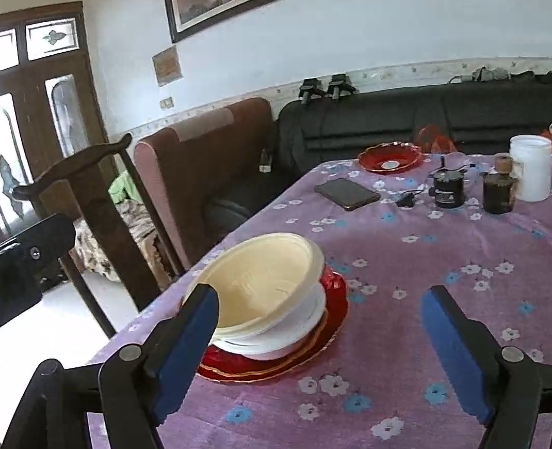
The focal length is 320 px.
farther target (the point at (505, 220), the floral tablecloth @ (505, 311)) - the point at (505, 220)
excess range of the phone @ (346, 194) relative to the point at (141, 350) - 55.8 centimetres
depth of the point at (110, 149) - 84.3 centimetres
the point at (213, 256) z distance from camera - 54.2 centimetres
